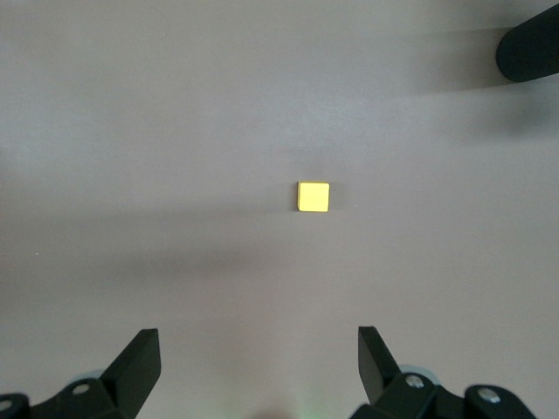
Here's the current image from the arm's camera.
How far should I advance the hand so its fingertips are level with the yellow block seen at [313, 196]? Roughly is fine. Answer: 43 cm
Should the TCP slide left or right to align with the yellow block seen at [313, 196]? Answer: right
How much up-down offset separates the yellow block seen at [313, 196] from the TCP's approach line in the tool frame? Roughly is fine. Answer: up by 3 cm
